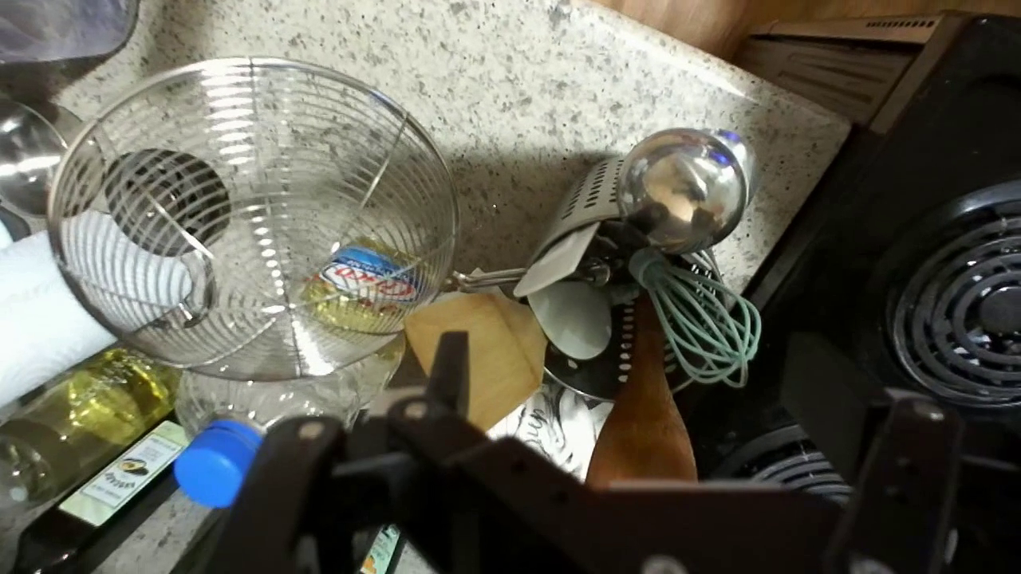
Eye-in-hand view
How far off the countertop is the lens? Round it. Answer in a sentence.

The lens's height over the countertop is 49 centimetres.

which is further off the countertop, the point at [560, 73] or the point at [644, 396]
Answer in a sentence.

The one that's higher is the point at [644, 396].

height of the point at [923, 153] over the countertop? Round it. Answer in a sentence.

The point at [923, 153] is 5 centimetres above the countertop.

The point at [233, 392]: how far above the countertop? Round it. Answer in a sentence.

Measured up from the countertop, the point at [233, 392] is at 24 centimetres.

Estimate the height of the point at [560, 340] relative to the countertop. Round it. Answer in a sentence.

The point at [560, 340] is 18 centimetres above the countertop.

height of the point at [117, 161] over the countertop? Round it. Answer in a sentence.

The point at [117, 161] is 31 centimetres above the countertop.

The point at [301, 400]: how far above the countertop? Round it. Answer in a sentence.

Measured up from the countertop, the point at [301, 400] is at 22 centimetres.

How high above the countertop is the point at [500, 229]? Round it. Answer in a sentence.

Relative to the countertop, the height of the point at [500, 229] is 0 centimetres.

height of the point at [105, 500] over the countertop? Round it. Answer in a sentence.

Relative to the countertop, the height of the point at [105, 500] is 14 centimetres.

